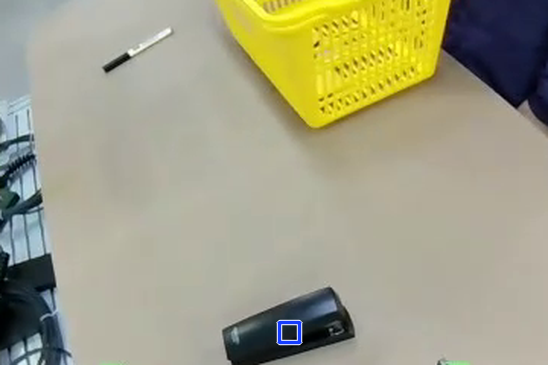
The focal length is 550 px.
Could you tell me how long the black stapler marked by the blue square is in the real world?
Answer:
11.3 cm
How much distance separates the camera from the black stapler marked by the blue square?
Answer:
47.4 cm
